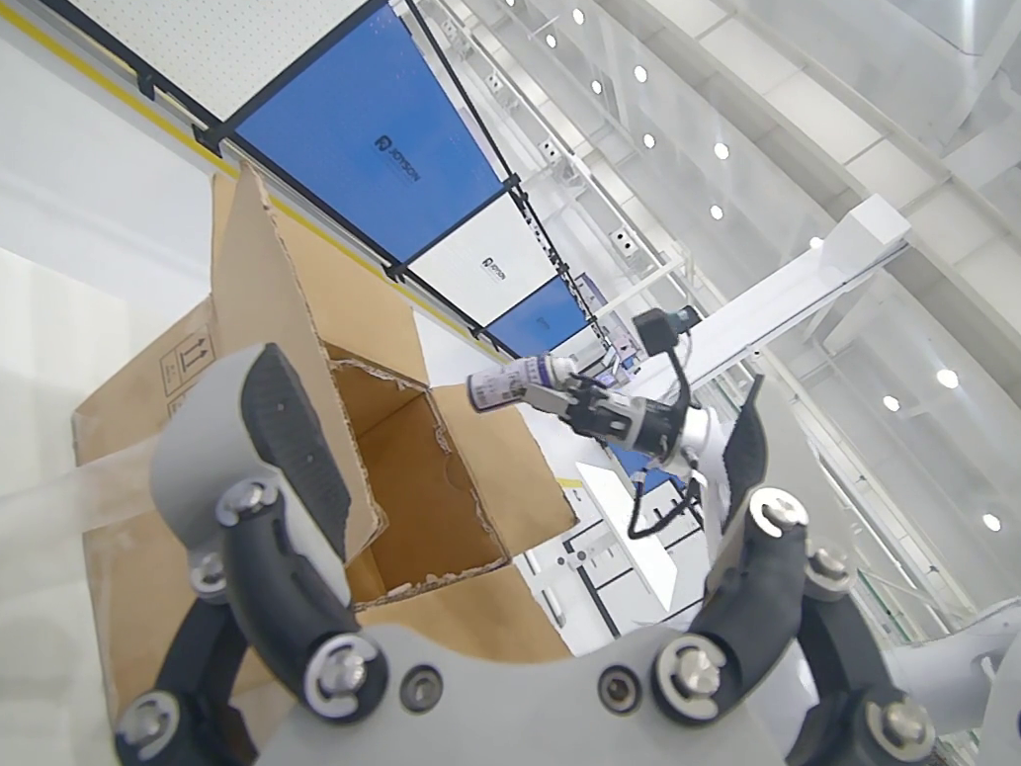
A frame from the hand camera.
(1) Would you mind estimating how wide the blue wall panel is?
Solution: around 0.93 m
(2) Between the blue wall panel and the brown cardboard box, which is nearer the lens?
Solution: the brown cardboard box
